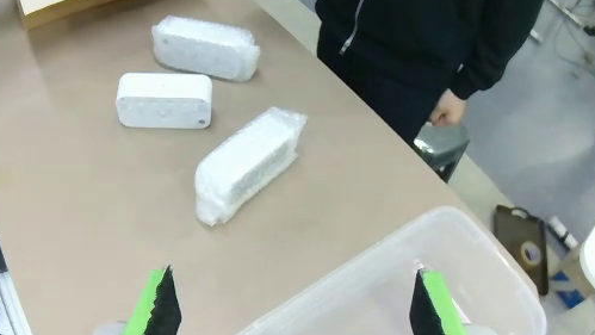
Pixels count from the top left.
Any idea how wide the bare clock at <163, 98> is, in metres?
0.080 metres

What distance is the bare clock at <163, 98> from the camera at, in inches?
22.7 inches

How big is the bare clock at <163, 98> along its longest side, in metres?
0.135 metres

